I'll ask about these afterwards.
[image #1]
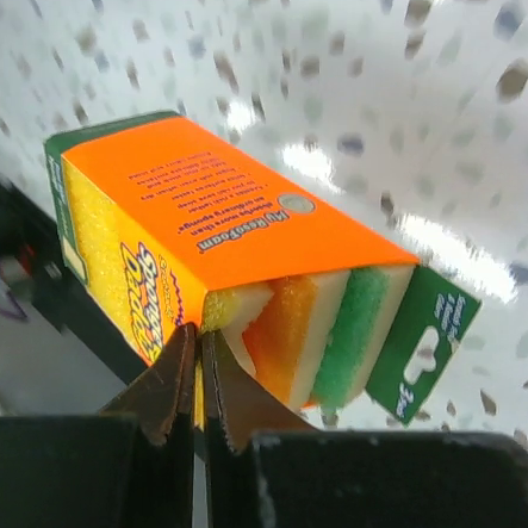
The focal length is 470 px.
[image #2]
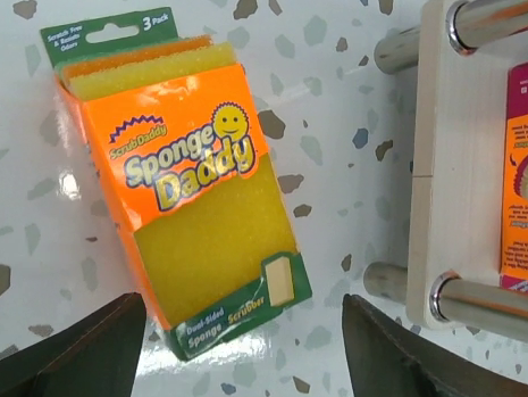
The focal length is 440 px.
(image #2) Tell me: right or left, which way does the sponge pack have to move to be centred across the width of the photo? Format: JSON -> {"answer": "right"}
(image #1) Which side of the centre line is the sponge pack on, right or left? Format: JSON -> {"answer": "left"}
